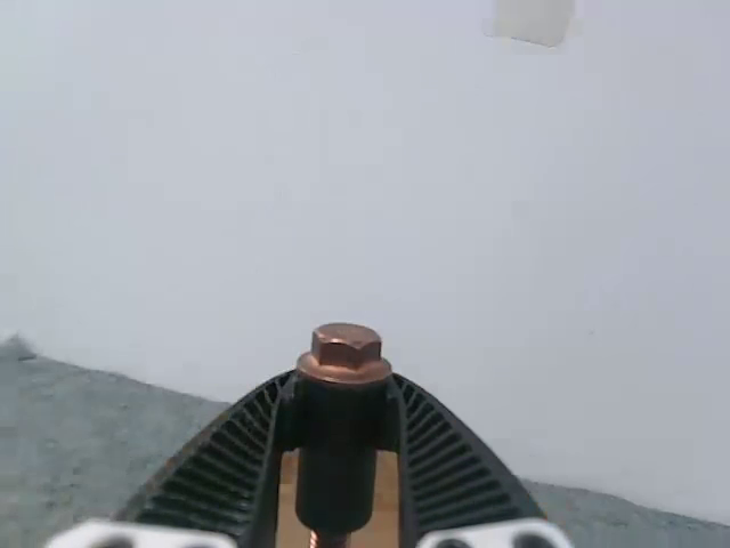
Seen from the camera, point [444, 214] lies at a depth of 419 millimetres.
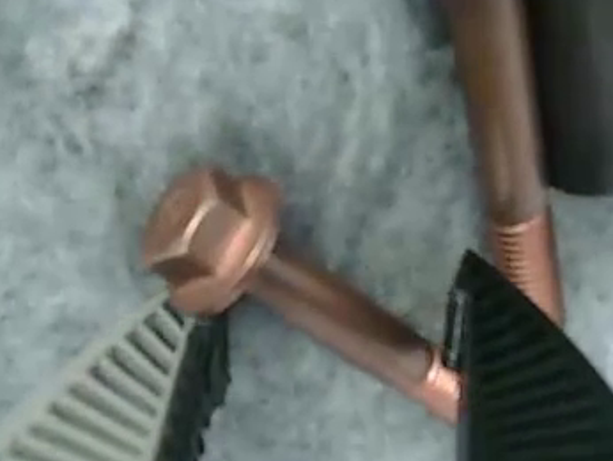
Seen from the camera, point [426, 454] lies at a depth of 142 millimetres.
